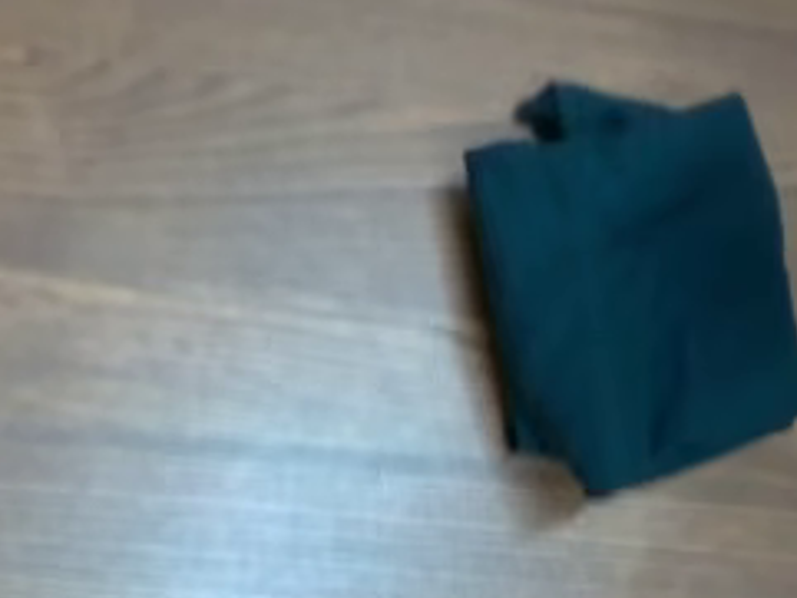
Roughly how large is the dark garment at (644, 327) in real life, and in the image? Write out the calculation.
Physical size ≈ 20.0 cm
Edges: (606, 96), (669, 474)
Size in the image = √((669 − 606)² + (474 − 96)²) = 383 px
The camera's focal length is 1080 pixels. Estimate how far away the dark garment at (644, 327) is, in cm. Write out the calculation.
Distance from the camera = focal length × physical size / size in the image = 1080 × 20.0 / 383 = 56.4 cm
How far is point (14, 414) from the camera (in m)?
0.480
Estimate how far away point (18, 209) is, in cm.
51.6
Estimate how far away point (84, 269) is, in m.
0.512
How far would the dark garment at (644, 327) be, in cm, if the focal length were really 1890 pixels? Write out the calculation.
Distance from the camera = focal length × physical size / size in the image = 1890 × 20.0 / 383 = 98.7 cm
